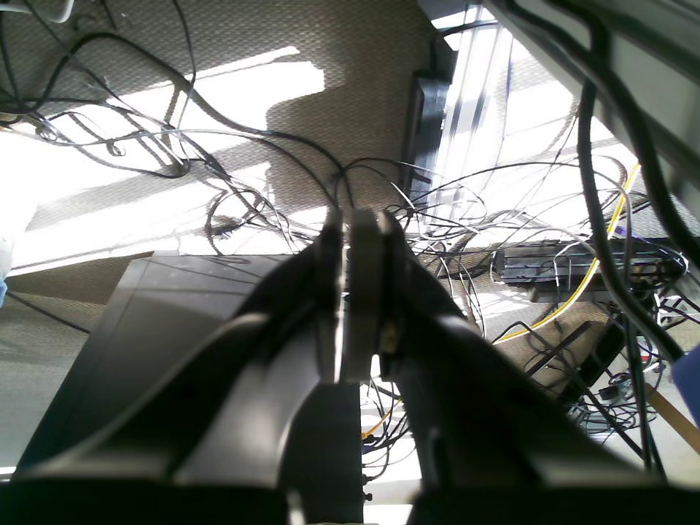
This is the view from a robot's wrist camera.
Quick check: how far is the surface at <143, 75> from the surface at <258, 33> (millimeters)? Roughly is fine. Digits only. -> 192
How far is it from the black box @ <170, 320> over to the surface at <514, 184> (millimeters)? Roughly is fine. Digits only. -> 662
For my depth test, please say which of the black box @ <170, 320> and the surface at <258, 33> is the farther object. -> black box @ <170, 320>
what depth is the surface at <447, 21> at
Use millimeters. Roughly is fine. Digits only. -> 500
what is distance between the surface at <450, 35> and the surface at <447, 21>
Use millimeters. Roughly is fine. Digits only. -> 17
